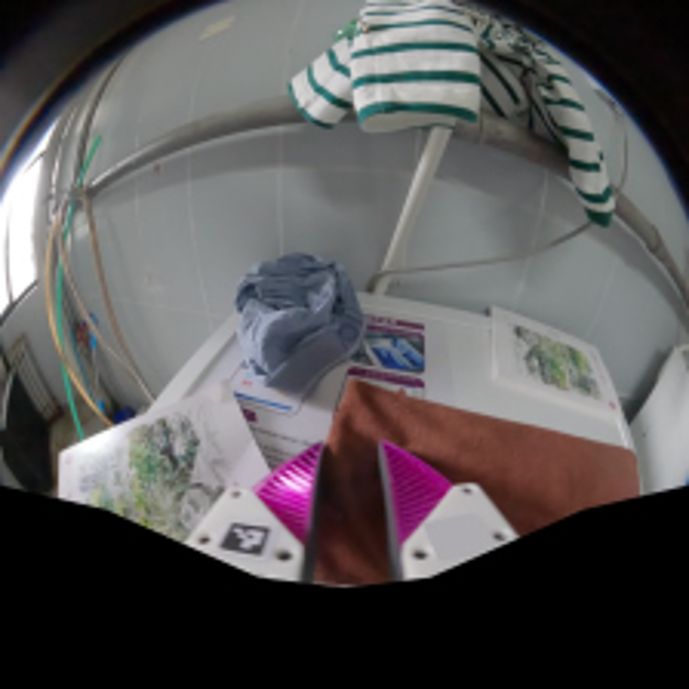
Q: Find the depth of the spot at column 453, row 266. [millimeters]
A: It's roughly 310 mm from the lens.
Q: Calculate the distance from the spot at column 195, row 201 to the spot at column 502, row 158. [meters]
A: Roughly 0.521 m.
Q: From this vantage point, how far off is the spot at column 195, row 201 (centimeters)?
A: Depth: 39.6 cm.
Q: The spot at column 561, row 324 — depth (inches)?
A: 14.4 in from the camera.
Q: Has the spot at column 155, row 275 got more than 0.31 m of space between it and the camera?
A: yes
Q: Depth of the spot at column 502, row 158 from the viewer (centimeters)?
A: It's roughly 25.2 cm from the lens.
